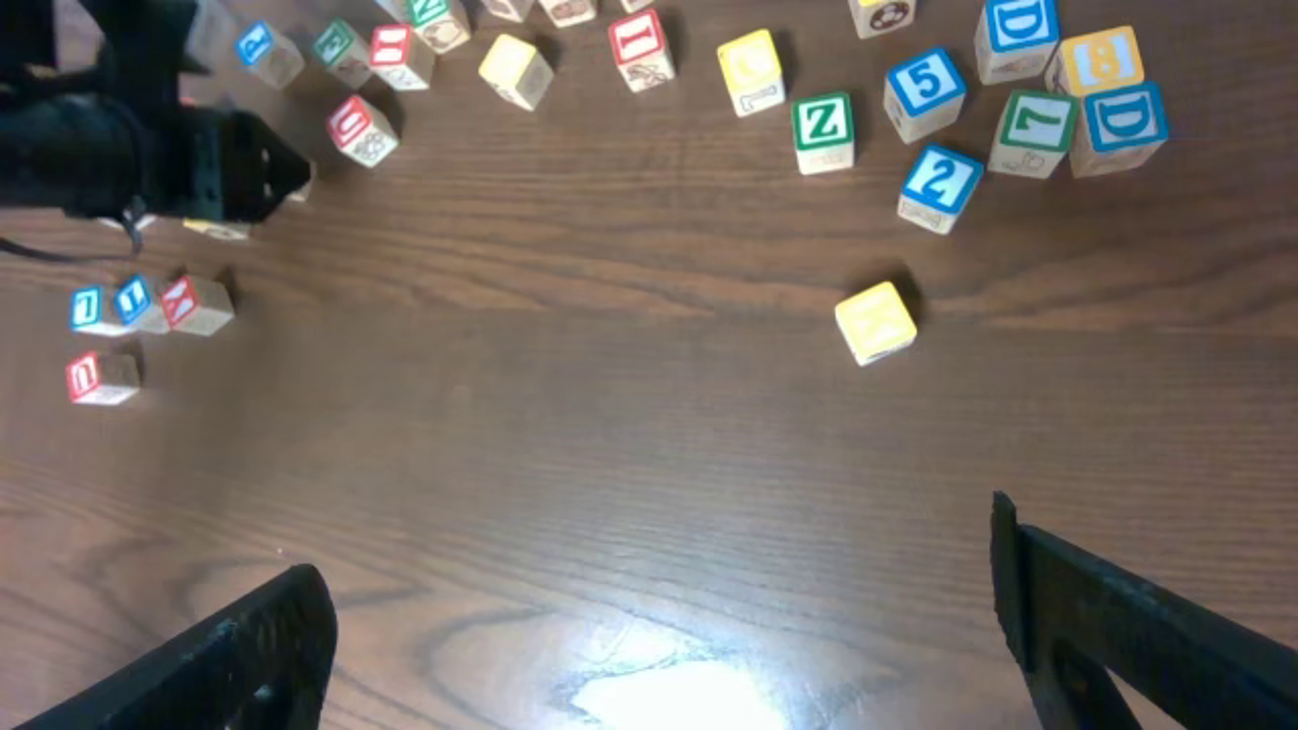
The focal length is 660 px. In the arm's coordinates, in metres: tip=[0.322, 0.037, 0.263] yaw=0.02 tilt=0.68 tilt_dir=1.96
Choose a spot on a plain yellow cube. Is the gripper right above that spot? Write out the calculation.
Plain yellow cube: pixel (873, 315)
Where the gripper would land: (788, 524)
Offset right in the picture ≈ 0.048 m
Offset up in the picture ≈ 0.103 m
Picture right, in the arm's axes = (cos(yaw), sin(yaw)) = (cos(0.02), sin(0.02)) = (1.000, 0.020)
Picture up, in the arm's axes = (-sin(yaw), cos(yaw)) = (-0.020, 1.000)
Move = offset right × picture right + offset up × picture up = 0.048 × (1.000, 0.020) + 0.103 × (-0.020, 1.000) = (0.046, 0.104) m
Target = tip + move = (0.322, 0.037) + (0.046, 0.104) = (0.368, 0.141) m
Length of the move = √(0.046² + 0.104²) = 0.114 m
Lined up (within 0.02 m)? 0.114 ≥ 0.02, so no
